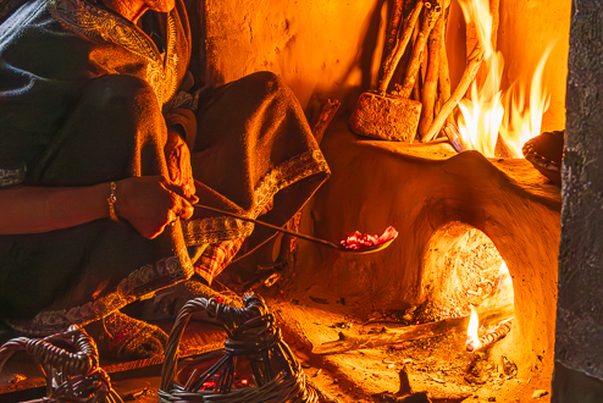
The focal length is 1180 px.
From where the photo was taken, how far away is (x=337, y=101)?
4234 mm

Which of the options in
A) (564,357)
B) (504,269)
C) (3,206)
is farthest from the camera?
(504,269)

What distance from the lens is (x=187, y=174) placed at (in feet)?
11.4

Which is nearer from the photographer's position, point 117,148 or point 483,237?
point 117,148

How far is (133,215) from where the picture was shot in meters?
3.19

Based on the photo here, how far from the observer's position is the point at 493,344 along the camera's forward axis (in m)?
3.71

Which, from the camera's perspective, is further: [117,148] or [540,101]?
[540,101]

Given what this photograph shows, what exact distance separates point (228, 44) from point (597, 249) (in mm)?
1888

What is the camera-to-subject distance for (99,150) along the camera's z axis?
3210mm

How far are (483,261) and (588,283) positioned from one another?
152 centimetres

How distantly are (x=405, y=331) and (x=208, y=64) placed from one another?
1.12 m

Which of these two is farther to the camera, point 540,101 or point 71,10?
point 540,101

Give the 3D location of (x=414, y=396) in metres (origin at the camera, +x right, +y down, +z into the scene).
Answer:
(0.32, 0.55, 3.32)

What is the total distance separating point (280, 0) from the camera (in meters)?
4.12

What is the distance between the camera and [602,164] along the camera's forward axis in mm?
2453

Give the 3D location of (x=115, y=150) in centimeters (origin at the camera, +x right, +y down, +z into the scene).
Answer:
(-50, -14, 321)

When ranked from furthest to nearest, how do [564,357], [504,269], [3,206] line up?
[504,269], [3,206], [564,357]

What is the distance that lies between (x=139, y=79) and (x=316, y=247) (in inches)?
49.0

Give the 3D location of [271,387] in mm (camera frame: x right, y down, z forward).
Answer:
(-71, 442, 2793)

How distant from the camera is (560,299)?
2631 mm

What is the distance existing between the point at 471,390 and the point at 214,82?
4.48 feet

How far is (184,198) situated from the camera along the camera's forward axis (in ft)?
10.9

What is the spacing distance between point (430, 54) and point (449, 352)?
3.69ft
